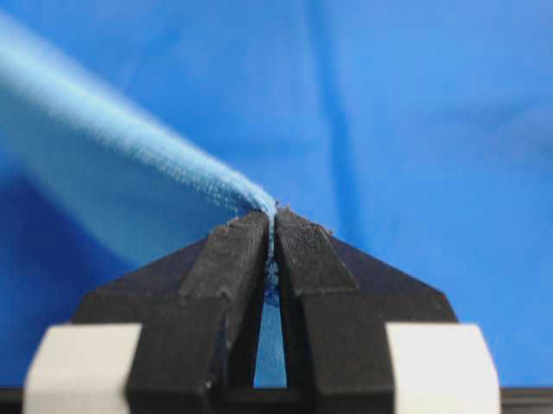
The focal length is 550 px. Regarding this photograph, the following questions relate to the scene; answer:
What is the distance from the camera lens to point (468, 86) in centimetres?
40.2

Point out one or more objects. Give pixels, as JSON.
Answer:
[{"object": "towel", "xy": [113, 139]}]

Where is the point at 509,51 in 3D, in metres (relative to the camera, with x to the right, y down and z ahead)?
(0.184, -0.115, 0.414)

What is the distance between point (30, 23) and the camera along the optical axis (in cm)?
44.1

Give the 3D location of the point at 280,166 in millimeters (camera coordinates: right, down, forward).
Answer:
(9, -26, 378)

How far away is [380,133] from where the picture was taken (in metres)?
0.387

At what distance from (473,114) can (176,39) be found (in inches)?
9.05

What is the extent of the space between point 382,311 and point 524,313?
0.283 metres

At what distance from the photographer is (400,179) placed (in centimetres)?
37.1

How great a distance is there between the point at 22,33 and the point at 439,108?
328 millimetres

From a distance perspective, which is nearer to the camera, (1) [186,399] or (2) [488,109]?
(1) [186,399]

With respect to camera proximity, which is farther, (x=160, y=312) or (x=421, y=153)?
(x=421, y=153)

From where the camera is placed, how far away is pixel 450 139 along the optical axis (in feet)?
1.259

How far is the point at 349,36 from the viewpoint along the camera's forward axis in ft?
1.390

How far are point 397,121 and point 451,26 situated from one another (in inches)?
3.95

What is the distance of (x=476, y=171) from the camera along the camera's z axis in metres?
0.373

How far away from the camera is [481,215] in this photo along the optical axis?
360mm
